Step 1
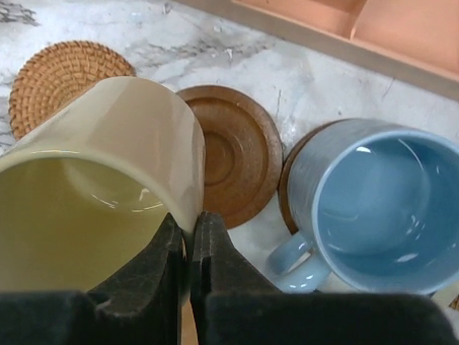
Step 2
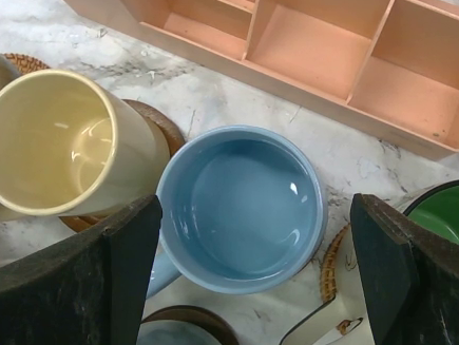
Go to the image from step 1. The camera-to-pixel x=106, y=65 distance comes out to 0.298 meters.
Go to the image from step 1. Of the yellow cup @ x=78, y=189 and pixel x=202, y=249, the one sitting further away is the yellow cup @ x=78, y=189.
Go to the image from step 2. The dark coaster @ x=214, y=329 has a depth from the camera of 0.297 meters.
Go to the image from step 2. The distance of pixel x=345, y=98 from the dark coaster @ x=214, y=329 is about 0.187 meters.
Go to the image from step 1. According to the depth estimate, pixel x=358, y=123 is 0.250 meters from the camera.
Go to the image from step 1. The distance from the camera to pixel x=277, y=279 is 0.236 meters.
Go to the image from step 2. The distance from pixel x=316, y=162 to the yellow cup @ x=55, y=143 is 0.187 meters.
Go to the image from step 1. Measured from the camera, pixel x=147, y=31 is 0.300 meters away.
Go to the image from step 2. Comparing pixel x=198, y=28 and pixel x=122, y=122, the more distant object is pixel x=198, y=28.
